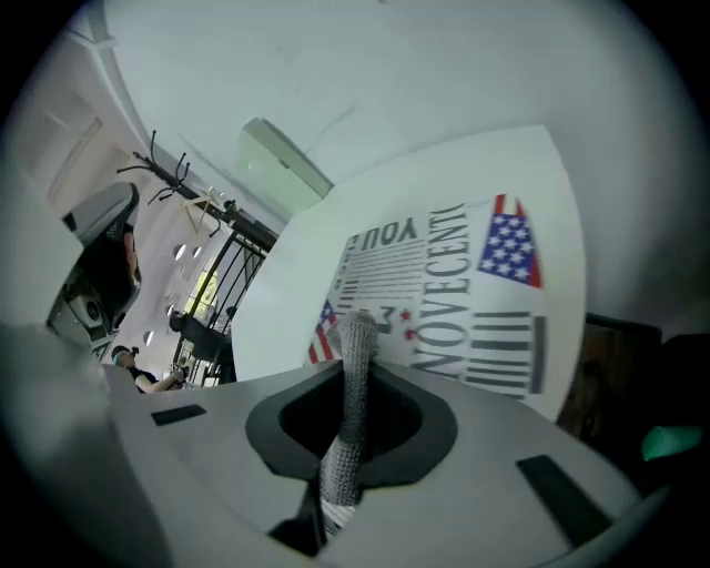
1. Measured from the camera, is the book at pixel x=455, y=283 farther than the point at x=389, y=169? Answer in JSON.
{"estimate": false}
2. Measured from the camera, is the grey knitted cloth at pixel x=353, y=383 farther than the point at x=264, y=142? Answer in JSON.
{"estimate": false}
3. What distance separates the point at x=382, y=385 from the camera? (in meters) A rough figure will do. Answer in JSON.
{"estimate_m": 0.08}
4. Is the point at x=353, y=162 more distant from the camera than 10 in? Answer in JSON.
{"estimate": true}
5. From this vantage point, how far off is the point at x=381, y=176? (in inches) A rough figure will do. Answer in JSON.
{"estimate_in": 12}
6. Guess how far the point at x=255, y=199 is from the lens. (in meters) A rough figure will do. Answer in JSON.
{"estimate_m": 0.89}
